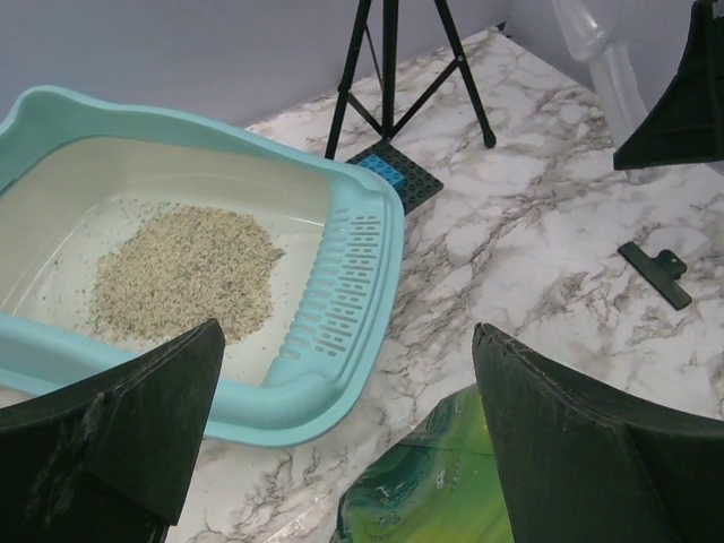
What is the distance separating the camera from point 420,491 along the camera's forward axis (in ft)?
0.86

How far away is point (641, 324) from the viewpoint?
20.18 inches

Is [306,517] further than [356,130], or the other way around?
[356,130]

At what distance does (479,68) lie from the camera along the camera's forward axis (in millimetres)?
792

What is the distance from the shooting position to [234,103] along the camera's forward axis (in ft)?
2.23

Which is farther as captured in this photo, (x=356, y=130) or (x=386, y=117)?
(x=356, y=130)

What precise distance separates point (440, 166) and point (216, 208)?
12.89 inches

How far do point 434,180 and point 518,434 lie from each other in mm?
553

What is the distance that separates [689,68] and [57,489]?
37.9 centimetres

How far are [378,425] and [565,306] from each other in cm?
26.5

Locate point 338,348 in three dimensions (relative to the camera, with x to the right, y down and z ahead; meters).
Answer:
(-0.023, 0.063, 0.389)

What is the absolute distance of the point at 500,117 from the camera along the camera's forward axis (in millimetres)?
716

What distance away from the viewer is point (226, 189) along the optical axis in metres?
0.60

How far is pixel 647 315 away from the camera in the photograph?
51.9 centimetres

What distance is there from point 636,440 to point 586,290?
0.53 m

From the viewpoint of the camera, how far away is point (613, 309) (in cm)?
52.4

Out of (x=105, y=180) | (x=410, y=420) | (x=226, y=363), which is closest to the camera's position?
(x=410, y=420)

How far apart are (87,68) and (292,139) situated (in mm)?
279

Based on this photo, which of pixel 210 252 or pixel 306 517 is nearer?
pixel 306 517

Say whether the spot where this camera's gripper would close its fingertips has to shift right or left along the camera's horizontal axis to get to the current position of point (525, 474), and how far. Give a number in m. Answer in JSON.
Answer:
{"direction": "right", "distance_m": 0.044}

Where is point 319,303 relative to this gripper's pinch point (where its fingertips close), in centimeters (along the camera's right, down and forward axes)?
(-3.7, 0.7, 27.0)

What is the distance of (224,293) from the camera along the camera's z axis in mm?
527

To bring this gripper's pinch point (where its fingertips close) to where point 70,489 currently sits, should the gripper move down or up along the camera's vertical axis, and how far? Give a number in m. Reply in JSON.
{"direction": "down", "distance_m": 0.017}

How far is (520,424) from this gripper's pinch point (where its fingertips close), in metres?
0.06

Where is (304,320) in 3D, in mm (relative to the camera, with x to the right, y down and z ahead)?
(-56, 40, 411)

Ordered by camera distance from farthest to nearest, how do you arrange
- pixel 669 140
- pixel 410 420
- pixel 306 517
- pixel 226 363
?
pixel 226 363 → pixel 410 420 → pixel 306 517 → pixel 669 140

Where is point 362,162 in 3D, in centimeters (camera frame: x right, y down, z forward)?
(-0.3, -15.9, 61.7)
